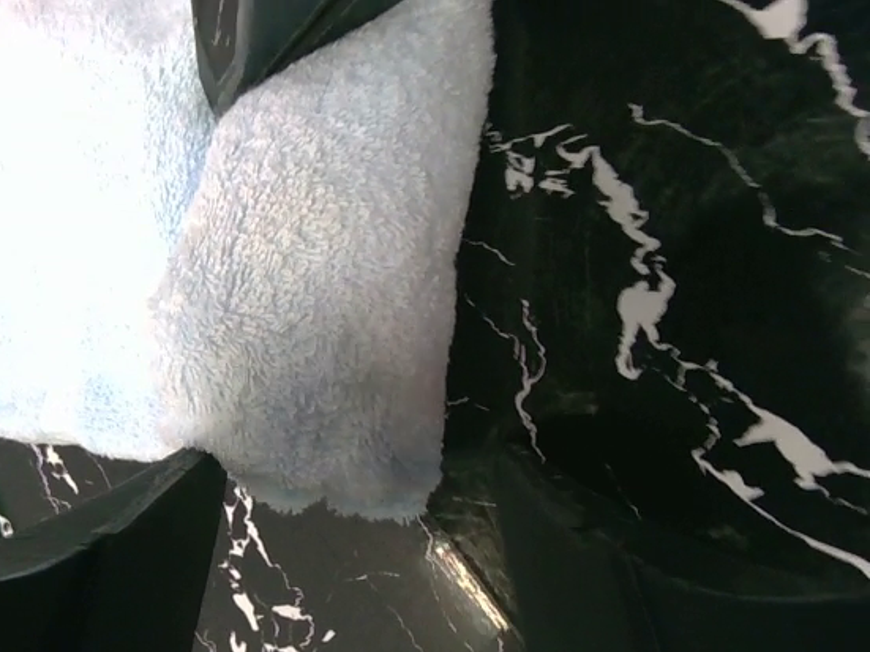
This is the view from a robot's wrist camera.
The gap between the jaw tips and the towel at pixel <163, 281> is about 6 cm.
